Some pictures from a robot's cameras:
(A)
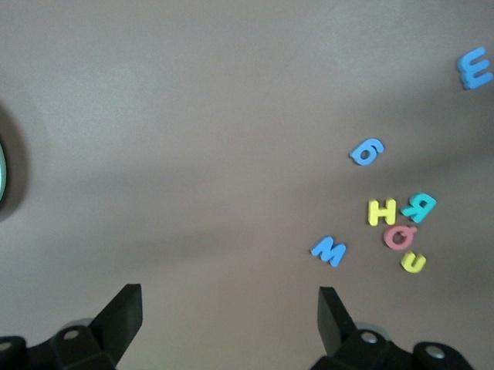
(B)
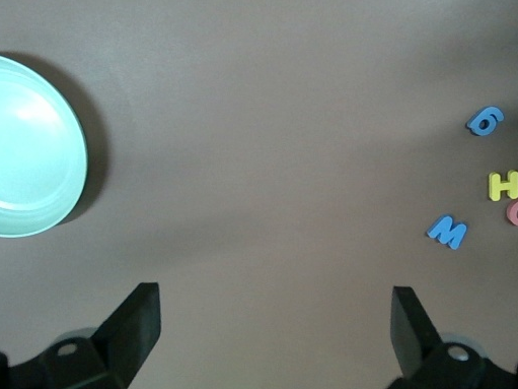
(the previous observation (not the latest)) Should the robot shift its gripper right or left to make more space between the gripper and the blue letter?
Left
